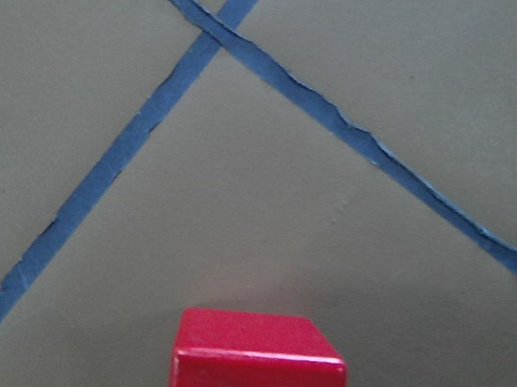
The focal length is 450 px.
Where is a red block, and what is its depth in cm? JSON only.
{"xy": [236, 360], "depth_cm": 12.4}
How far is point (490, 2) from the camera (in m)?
0.181
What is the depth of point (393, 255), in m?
0.174
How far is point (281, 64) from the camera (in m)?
0.177
